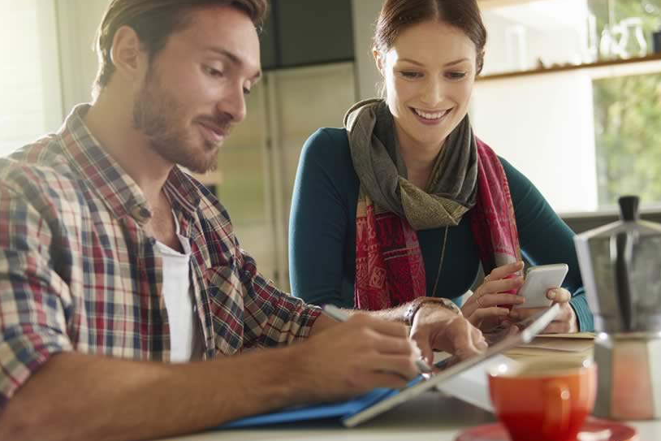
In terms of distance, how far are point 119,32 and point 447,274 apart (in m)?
1.03

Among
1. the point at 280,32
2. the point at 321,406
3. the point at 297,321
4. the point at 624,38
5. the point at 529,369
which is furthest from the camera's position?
the point at 280,32

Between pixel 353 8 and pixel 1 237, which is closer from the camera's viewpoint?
pixel 1 237

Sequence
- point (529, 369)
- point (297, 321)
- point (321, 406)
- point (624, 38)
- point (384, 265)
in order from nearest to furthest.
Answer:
1. point (529, 369)
2. point (321, 406)
3. point (297, 321)
4. point (384, 265)
5. point (624, 38)

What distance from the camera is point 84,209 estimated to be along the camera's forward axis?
124 cm

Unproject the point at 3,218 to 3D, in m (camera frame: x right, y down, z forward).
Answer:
(-0.36, 0.00, 1.08)

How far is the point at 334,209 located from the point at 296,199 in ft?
0.27

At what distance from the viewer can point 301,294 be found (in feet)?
6.50

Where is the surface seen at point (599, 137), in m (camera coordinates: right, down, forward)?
(1.53, -0.47, 5.54)

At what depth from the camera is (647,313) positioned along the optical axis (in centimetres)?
96

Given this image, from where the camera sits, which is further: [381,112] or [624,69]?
[624,69]

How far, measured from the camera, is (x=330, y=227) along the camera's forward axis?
6.85 feet

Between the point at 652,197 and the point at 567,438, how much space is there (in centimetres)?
483

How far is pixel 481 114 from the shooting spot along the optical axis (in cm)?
560

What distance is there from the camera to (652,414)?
946 mm

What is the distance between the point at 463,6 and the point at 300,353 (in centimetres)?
130

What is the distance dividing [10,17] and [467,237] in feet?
6.92

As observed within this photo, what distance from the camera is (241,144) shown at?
6188 mm

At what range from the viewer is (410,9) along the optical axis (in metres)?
2.11

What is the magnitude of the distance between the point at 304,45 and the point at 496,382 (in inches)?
201

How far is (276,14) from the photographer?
5891 millimetres

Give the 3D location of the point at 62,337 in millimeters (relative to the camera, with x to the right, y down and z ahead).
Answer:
(-281, 123, 1035)

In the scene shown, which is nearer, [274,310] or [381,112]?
[274,310]
